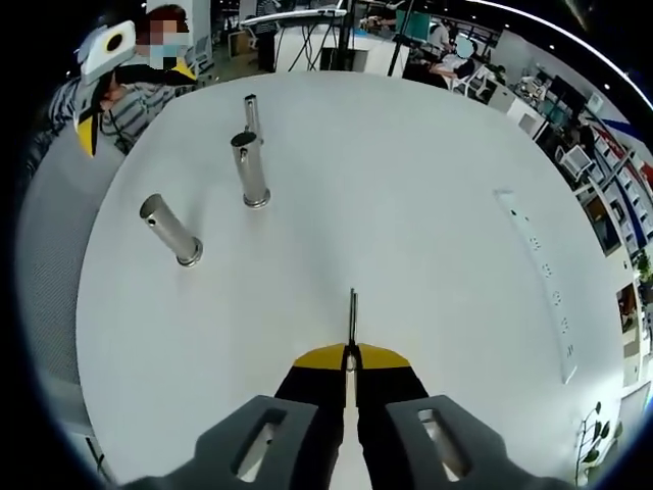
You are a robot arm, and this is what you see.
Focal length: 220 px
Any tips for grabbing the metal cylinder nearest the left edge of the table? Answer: Grip it gently around the middle, don't tip it.
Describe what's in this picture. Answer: A fisheye view over a white table in an office-like room, with a gripper holding a thin metal piece, some metal cylinders and a white power strip on the table, and people around.
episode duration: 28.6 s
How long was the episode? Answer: 28.6 s
Calculate the distance from the surface at x=387, y=110 to the thin cotter pin at x=352, y=311. Answer: 330 millimeters.
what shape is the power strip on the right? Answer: Long, narrow bar
Taking the thin cotter pin at x=352, y=311 as the closer one, how much farther is the surface at x=392, y=187? Answer: 67 millimeters.
What's the depth to the surface at x=387, y=110? Answer: 306 millimeters.
What depth would a depth sensor at the camera report for the surface at x=306, y=121? Answer: 257 millimeters.
